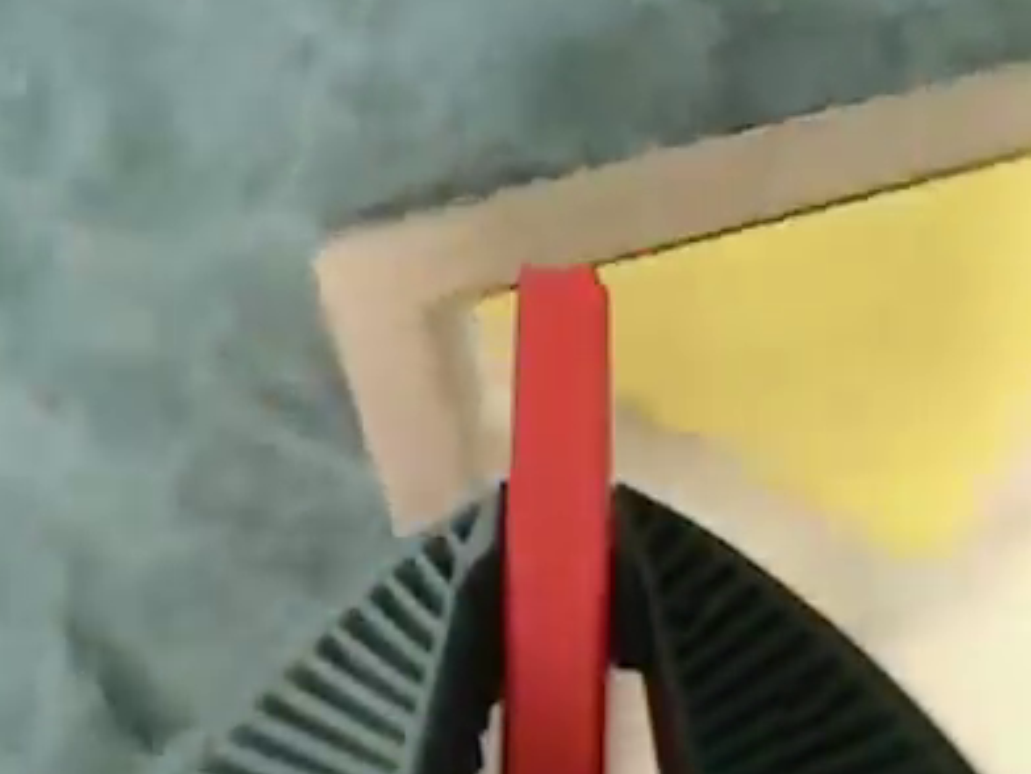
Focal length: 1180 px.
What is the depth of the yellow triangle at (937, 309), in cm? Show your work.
Physical size: about 3.8 cm
Edge pixels: (906, 188), (982, 481)
Size in the image = sqrt((982 - 906)^2 + (481 - 188)^2) = 303 px
Distance from the camera = focal length * physical size / size in the image = 1180 * 3.8 / 303 = 14.8 cm
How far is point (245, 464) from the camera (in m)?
0.14
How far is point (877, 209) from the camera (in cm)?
13.5
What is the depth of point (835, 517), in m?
0.15
